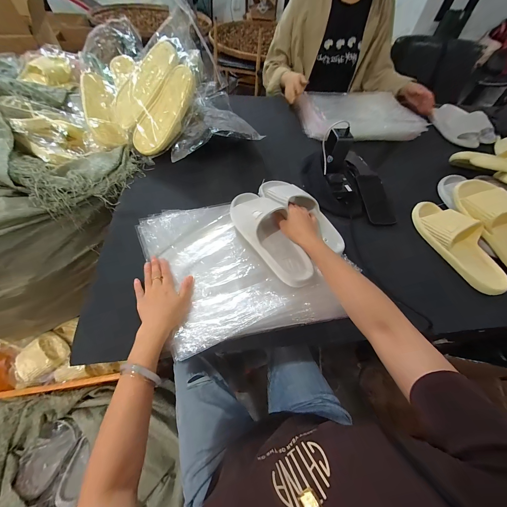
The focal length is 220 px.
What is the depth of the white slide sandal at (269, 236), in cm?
49.1
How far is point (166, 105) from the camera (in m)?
0.587
